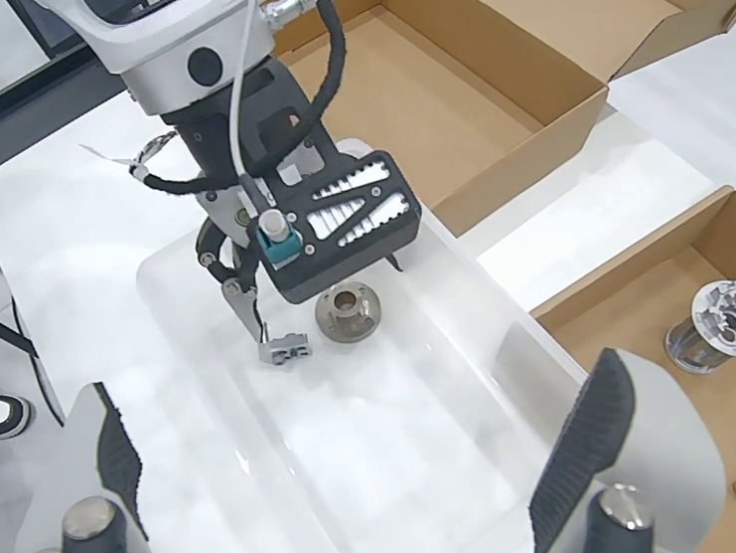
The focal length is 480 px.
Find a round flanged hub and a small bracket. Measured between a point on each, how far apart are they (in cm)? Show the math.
Round flanged hub: at (348, 311), depth ≈ 38.5 cm
Small bracket: at (285, 348), depth ≈ 37.9 cm
Offset across the image ≈ 5.7 cm
Depth offset = 38.5 - 37.9 = 0.6 cm
Total distance = sqrt(offset across the image^2 + depth offset^2) = sqrt(5.7^2 + 0.6^2) = 5.7 cm
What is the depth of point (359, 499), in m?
0.349
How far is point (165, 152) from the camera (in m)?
0.488
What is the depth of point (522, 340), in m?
0.308
